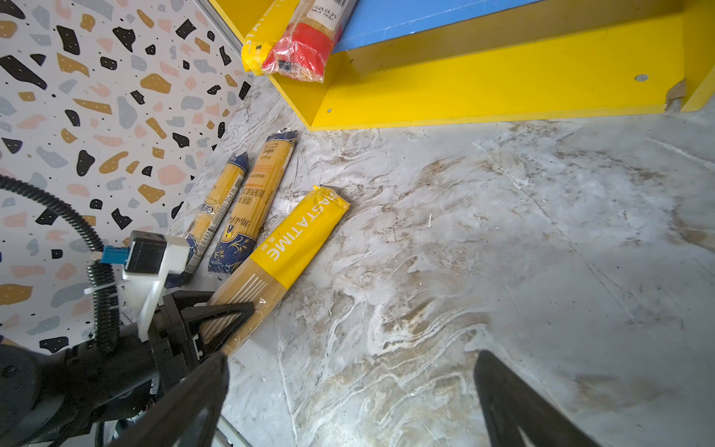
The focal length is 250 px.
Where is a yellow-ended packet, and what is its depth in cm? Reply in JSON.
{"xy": [259, 283], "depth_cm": 32.2}
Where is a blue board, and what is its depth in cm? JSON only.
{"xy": [383, 19], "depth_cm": 29.3}
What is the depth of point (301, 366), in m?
0.31
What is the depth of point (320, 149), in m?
0.47
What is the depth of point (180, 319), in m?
0.25
